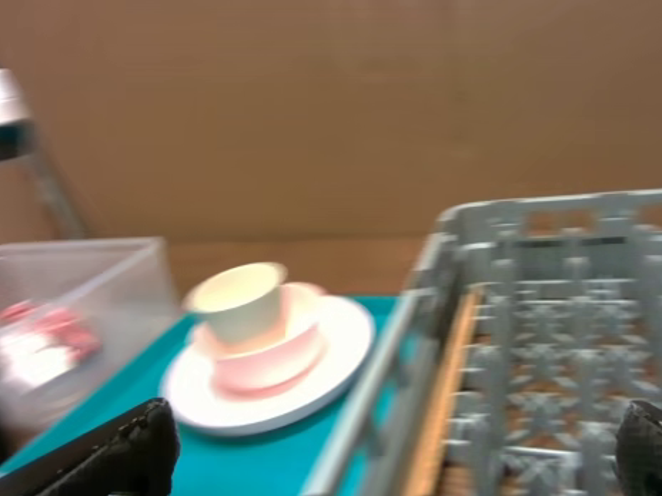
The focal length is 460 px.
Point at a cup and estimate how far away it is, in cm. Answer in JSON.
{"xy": [236, 300], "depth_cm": 37.7}
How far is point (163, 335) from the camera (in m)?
0.506
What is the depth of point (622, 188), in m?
0.556
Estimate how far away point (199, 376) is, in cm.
41.9
